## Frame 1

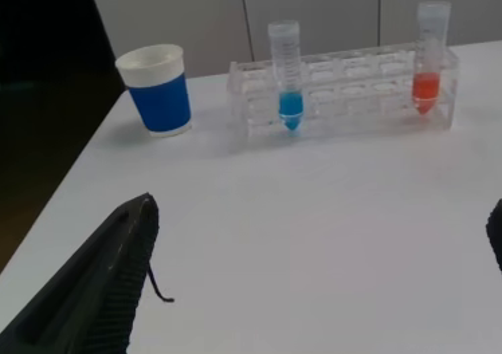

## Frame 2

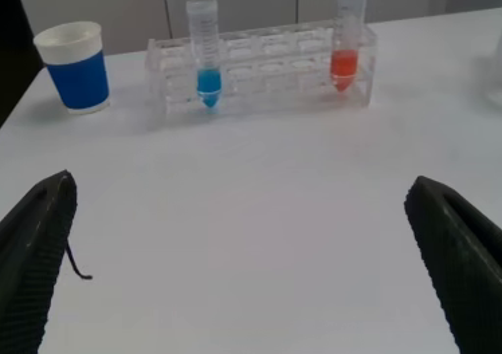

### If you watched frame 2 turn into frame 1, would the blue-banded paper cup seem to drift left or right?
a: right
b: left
a

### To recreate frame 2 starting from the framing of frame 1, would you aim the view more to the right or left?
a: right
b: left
a

